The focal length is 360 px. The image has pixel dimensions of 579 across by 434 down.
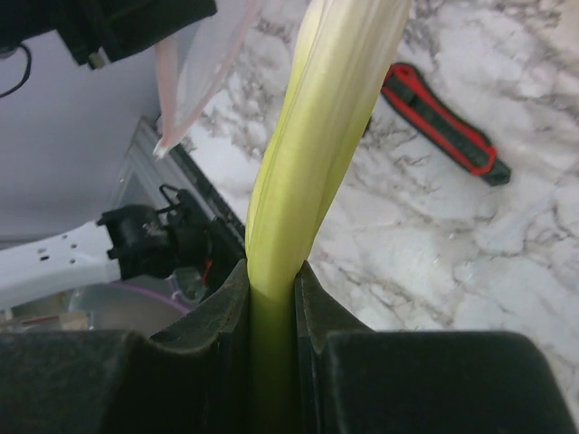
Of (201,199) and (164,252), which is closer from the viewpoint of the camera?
(164,252)

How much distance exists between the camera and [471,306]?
31.2cm

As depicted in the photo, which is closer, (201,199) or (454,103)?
(454,103)

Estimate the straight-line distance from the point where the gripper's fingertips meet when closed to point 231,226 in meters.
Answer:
0.369

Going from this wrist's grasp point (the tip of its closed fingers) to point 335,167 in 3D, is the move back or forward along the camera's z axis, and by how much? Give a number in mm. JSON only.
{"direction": "back", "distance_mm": 33}

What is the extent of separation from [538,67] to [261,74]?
12.34 inches

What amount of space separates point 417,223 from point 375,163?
7.6 cm

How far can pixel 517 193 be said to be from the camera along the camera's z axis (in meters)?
0.290

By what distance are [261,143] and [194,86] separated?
0.208 metres

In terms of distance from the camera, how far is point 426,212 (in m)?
0.337

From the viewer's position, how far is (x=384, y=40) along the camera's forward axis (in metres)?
0.102

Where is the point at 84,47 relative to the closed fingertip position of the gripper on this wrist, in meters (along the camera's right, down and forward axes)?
(-0.113, -0.118, 0.053)

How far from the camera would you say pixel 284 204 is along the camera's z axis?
111 mm

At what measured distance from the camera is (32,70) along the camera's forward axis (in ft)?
1.662

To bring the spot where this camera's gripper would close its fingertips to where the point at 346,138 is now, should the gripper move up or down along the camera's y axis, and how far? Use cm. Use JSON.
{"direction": "up", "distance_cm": 4.5}

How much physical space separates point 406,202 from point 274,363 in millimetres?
275

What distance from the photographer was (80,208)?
0.716m

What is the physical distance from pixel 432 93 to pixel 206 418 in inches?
13.00

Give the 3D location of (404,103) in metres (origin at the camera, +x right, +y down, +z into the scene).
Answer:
(0.106, -0.108, 0.331)

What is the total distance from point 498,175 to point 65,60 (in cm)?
59.1

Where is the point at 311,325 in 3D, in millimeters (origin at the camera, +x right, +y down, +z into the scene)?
(4, 23, 78)

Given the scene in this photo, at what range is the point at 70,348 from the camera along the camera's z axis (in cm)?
3.3

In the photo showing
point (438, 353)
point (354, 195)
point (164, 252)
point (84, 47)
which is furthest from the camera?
point (164, 252)

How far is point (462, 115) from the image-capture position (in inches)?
12.42

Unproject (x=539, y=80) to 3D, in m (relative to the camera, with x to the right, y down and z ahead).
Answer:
(0.198, -0.111, 0.280)

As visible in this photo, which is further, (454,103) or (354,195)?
(354,195)

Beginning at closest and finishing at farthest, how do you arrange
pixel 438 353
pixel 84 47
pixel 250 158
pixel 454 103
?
pixel 438 353
pixel 84 47
pixel 454 103
pixel 250 158
